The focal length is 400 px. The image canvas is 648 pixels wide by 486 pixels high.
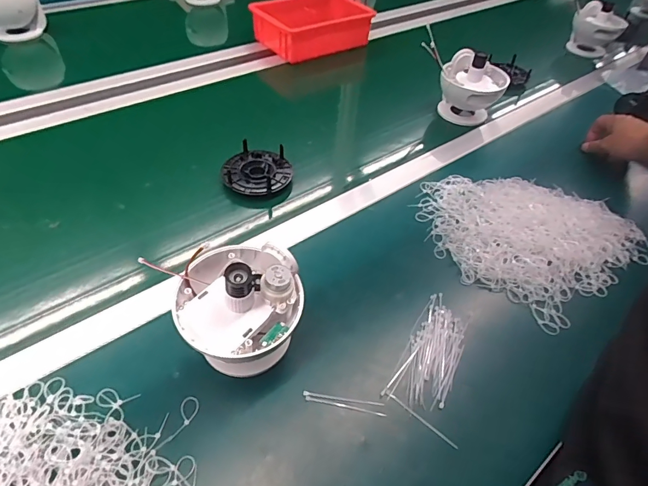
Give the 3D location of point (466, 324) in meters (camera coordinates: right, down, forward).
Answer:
(0.161, 0.093, 0.456)

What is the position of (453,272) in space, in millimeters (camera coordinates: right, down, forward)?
(164, 37, 511)

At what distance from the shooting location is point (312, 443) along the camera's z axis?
14.61 inches

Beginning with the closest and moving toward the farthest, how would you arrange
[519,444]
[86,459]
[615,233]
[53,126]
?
1. [86,459]
2. [519,444]
3. [615,233]
4. [53,126]

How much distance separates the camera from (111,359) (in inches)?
15.95

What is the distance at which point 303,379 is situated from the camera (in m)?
0.402

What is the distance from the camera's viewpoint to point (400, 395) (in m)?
0.398

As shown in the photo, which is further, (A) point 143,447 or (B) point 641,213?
(B) point 641,213

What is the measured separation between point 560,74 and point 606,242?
0.665 metres

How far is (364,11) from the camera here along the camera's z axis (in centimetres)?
88.8

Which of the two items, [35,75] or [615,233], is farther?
[35,75]

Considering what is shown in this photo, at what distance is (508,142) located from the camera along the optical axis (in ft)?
2.378

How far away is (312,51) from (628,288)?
718 millimetres

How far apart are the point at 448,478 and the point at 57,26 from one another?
1.253m

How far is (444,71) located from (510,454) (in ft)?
2.045

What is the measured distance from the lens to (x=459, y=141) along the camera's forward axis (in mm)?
710

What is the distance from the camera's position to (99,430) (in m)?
0.355

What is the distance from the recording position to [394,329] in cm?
44.8

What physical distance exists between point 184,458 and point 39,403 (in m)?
0.145

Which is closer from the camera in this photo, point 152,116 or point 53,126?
point 53,126

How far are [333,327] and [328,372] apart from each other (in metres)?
0.052

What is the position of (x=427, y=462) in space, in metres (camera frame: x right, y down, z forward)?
(0.094, 0.199, 0.366)

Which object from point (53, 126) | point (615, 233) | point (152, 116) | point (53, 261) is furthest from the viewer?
point (152, 116)
